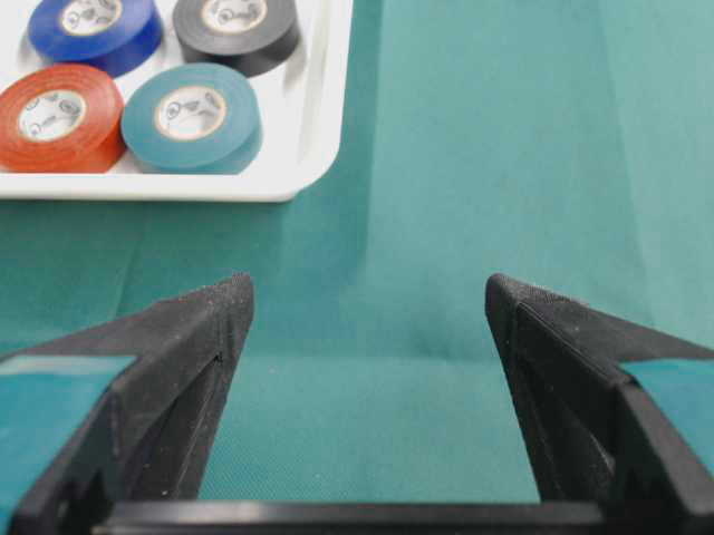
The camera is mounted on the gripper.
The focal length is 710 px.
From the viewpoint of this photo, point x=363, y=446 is 0.292 metres away.
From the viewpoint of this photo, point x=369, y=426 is 0.296 metres away.
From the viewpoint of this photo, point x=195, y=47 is 0.394 metres away.
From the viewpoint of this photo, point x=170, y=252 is 0.348 metres away.
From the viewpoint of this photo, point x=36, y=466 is 0.090 metres away.
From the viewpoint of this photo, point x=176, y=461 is 0.127 metres away.
